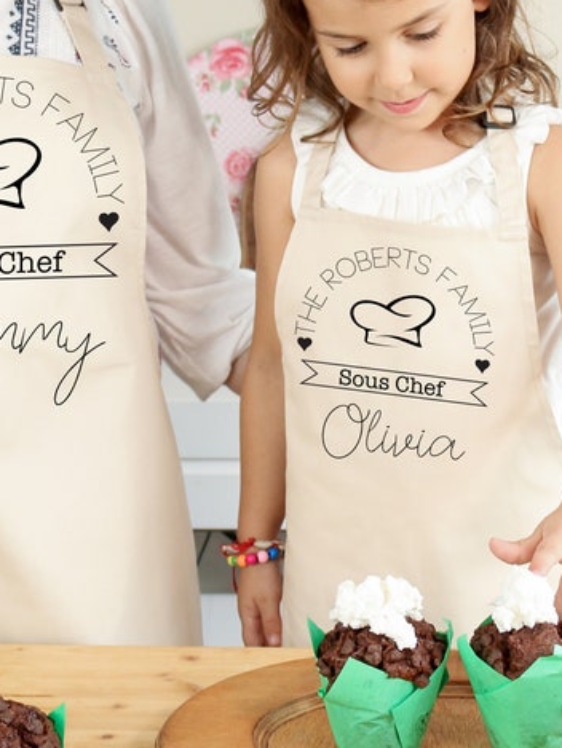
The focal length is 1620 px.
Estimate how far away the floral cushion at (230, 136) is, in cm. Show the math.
Edge pixels: (203, 46), (238, 220)
Physical size ≈ 30.8 cm
Size in the image = sqrt((238 - 203)^2 + (220 - 46)^2) = 177 px
Depth = focal length * physical size / size in the image = 1620 * 30.8 / 177 = 281.9 cm
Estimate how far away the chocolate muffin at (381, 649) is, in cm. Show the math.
Edge pixels: (315, 652), (447, 652)
Physical size ≈ 8.5 cm
Size in the image = 447 - 315 = 132 px
Depth = focal length * physical size / size in the image = 1620 * 8.5 / 132 = 104.3 cm
